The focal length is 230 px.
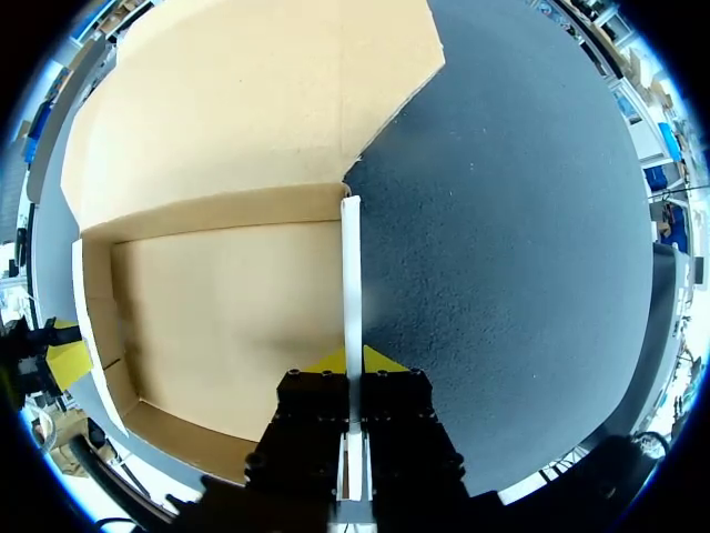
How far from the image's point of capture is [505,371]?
11.5 centimetres

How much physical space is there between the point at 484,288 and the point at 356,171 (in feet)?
0.30

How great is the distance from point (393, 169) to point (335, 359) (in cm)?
9.3

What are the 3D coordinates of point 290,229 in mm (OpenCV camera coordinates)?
(-32, -18, 106)

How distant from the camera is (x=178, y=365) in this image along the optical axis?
10.8 centimetres

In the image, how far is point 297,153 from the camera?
0.331 ft

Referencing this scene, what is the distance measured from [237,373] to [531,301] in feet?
0.58

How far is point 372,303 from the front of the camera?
0.11m

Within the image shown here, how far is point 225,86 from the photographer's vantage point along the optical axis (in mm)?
101

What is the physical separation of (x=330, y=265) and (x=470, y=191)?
3.31 inches

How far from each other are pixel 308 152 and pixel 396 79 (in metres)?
0.07

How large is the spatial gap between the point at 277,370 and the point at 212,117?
153 millimetres

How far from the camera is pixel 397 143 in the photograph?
0.360ft

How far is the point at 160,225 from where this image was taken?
0.10m

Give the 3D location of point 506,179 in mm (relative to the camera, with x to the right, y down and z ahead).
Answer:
(88, -52, 111)

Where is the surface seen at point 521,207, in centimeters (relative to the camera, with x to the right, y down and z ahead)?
(9.9, -3.6, 11.2)

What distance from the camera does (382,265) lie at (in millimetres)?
112

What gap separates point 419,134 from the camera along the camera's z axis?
4.32 inches
